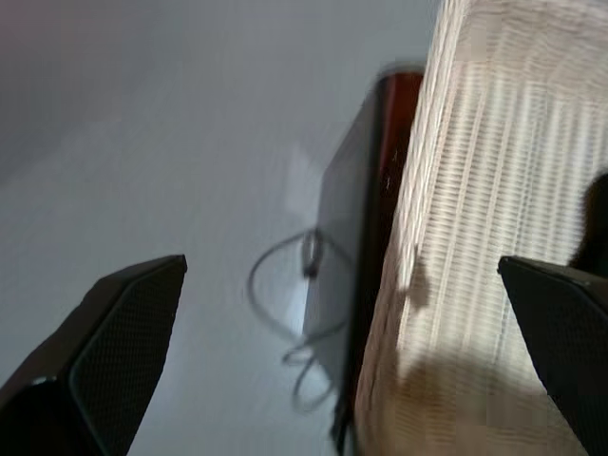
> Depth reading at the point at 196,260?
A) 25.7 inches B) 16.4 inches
A) 25.7 inches
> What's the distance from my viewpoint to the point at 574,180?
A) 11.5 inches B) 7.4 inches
A) 11.5 inches
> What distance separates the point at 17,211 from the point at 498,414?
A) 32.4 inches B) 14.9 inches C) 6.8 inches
A) 32.4 inches
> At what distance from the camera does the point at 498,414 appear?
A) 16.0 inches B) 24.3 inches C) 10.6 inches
C) 10.6 inches
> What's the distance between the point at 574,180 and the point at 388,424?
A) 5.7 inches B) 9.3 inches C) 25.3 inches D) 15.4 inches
B) 9.3 inches
